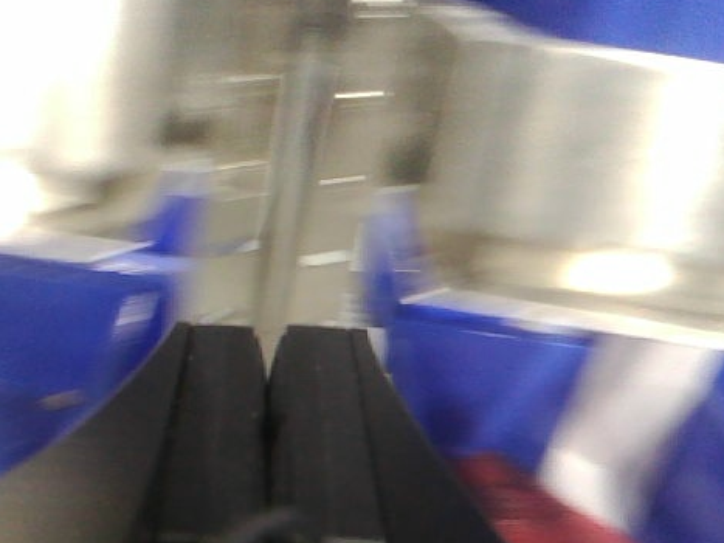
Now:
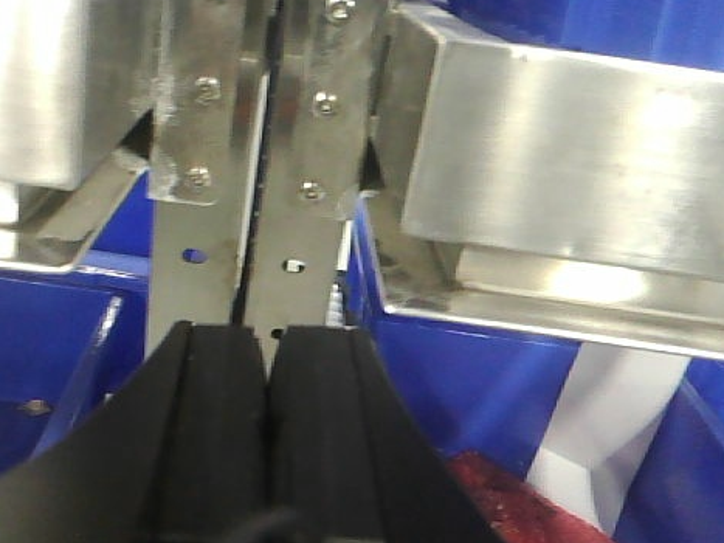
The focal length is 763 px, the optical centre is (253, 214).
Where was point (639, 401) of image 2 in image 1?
[655, 402]
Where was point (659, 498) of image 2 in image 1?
[675, 499]
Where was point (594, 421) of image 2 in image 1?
[611, 421]
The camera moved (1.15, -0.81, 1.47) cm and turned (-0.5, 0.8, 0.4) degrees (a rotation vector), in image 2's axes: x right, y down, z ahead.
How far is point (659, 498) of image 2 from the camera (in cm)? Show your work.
Match in image 1: (675, 499)
Lens distortion: small
Corrected for the turn = (675, 499) rotated by (0.5, -0.8, -0.4) degrees = (662, 486)
Disparity in y = 486 - 498 = -12 px
Pixels from centre = 486 - 214 = 272 px
Depth = (focal length * move down - pixels from centre * move ahead) / disparity = (763 * (-0.81) - 272 * 1.47) / (-12) = (-618.03 - 399.84) / (-12) = -1017.87 / (-12) = 84.8 cm
